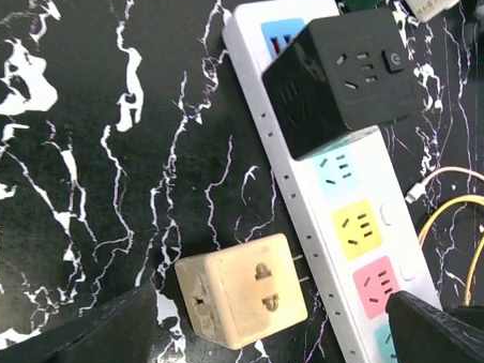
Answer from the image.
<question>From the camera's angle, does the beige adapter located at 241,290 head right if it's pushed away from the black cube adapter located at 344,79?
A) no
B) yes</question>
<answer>A) no</answer>
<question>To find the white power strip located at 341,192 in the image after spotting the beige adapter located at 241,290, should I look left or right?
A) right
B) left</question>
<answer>A) right</answer>
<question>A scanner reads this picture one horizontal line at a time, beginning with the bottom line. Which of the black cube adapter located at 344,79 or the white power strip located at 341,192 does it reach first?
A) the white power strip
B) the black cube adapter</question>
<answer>A) the white power strip</answer>
